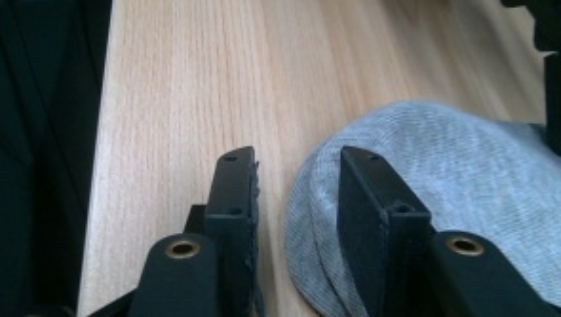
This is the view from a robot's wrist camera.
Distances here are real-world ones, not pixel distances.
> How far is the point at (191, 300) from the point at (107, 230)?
6.4 cm
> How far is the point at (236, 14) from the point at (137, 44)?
4.1 cm
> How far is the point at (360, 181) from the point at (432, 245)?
2.0 cm
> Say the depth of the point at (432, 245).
6.7 cm
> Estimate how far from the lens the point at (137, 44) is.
14.3 cm
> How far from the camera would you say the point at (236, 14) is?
16.1 cm
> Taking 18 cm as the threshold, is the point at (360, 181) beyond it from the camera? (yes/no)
No
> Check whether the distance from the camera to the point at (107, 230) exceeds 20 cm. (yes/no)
No
